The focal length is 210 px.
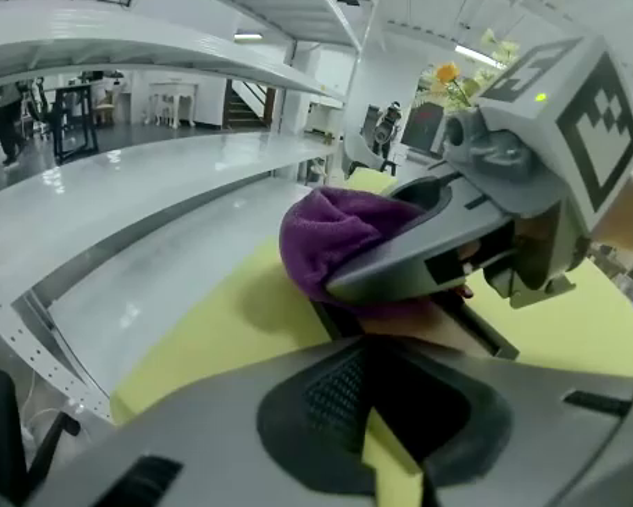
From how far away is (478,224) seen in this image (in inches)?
3.29

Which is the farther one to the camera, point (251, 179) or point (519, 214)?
point (251, 179)

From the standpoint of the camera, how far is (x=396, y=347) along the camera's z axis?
7.5cm

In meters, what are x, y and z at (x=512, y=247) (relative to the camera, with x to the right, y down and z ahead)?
(0.113, -0.001, 0.088)

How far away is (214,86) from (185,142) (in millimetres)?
2845

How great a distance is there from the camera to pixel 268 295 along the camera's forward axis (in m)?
0.168

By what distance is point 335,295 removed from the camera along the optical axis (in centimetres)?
13.2

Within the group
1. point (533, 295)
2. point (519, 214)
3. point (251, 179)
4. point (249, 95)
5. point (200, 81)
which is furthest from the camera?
point (249, 95)

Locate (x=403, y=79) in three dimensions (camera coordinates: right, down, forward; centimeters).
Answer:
(180.0, -402.3, 360.0)

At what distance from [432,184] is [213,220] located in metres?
1.336

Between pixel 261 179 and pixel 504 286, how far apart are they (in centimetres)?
201.4

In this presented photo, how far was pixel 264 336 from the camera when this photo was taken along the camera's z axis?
0.457ft

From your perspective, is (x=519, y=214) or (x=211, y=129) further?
(x=211, y=129)

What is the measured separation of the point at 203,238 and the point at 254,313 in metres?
1.117

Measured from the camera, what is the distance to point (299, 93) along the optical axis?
155.1cm

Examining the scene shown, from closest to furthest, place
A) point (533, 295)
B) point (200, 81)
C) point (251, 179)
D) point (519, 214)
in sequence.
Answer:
point (519, 214) < point (533, 295) < point (251, 179) < point (200, 81)

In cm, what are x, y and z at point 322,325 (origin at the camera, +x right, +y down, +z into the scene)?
(0.3, 5.2, 15.0)

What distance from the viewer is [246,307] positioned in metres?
0.156

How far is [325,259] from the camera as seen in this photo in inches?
5.13

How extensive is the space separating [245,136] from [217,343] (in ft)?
4.897

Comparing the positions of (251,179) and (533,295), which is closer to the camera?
(533,295)

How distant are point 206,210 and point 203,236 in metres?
0.297

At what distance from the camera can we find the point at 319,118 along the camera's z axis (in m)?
4.385
